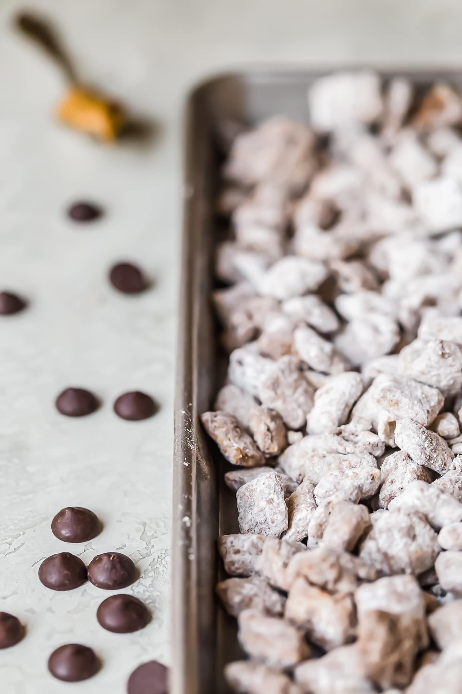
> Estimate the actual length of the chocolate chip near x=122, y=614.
About 0.5 inches.
